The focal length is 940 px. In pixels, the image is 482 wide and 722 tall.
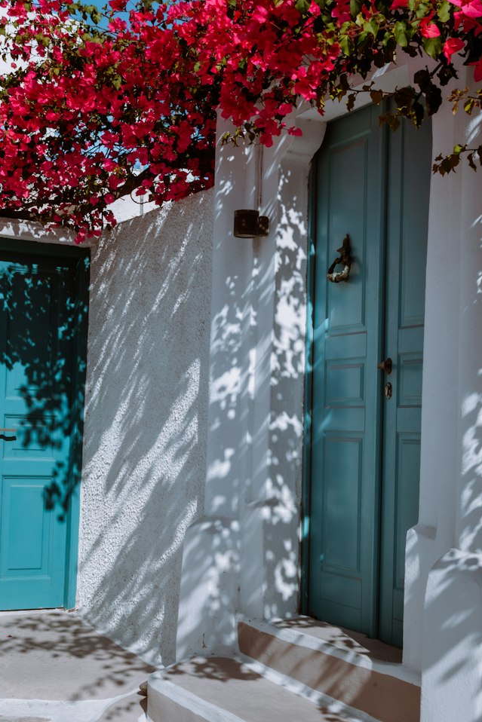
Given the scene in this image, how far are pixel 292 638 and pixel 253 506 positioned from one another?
67 centimetres

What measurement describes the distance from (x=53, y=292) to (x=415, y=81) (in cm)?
430

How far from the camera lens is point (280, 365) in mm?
4291

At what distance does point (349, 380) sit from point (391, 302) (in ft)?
1.38

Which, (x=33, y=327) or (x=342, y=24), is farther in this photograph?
(x=33, y=327)

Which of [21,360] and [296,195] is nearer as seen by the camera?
[296,195]

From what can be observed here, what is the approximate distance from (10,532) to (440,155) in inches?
171

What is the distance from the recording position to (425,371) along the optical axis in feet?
10.5

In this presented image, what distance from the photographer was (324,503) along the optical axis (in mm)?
4159

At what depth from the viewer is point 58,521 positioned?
646cm

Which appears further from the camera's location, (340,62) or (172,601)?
(172,601)

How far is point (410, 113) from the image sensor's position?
2740 mm

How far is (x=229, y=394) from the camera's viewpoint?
445 cm

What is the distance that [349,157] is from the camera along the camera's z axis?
4.17 m

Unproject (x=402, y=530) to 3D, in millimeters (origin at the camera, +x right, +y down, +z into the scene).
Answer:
(634, 666, 3673)

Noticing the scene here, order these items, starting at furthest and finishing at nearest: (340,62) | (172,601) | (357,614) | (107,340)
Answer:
(107,340)
(172,601)
(357,614)
(340,62)

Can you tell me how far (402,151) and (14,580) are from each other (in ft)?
13.3

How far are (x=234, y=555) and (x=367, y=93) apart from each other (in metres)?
2.10

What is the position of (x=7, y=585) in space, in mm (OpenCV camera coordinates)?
(-1581, 1526, 6276)

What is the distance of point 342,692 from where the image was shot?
341cm

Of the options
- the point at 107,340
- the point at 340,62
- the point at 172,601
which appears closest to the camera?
the point at 340,62

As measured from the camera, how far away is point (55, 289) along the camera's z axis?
662cm

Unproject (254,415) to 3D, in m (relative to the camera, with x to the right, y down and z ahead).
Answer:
(0.06, 0.25, 4.34)
